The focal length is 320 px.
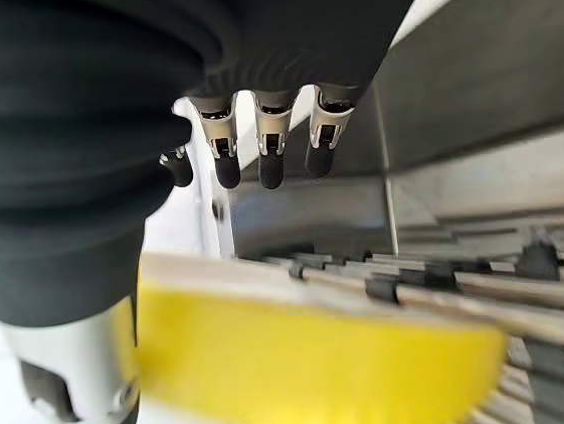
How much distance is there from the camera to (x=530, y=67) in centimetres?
18.1

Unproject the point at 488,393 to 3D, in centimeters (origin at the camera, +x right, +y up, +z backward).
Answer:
(6.5, -5.8, -10.6)

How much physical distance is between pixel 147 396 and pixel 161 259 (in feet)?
0.441

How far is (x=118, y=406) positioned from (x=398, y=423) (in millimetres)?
75

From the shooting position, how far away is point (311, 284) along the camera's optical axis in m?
0.167

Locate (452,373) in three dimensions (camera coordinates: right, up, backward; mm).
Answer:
(51, -48, -100)

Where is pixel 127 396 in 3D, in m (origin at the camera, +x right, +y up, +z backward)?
(-0.036, -0.042, -0.070)

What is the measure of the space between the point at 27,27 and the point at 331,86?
0.313 ft

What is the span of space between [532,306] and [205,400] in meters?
0.120

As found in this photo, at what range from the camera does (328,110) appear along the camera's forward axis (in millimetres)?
142

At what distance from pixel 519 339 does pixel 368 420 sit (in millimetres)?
67

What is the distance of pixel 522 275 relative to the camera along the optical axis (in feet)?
0.452

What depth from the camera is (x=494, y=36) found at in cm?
15.7

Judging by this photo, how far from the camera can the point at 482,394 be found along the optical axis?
0.342ft

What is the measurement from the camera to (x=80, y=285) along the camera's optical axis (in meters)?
0.054

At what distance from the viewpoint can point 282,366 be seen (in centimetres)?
8.9

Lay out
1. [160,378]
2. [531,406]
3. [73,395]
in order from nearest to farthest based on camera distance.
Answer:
[73,395] → [160,378] → [531,406]

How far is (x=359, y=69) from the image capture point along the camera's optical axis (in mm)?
101

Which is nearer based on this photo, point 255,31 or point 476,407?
point 255,31

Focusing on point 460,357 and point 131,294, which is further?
point 460,357

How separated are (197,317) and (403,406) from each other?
6.4cm

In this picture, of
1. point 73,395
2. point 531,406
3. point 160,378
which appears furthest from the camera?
point 531,406

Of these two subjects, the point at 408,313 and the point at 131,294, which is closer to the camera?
the point at 131,294
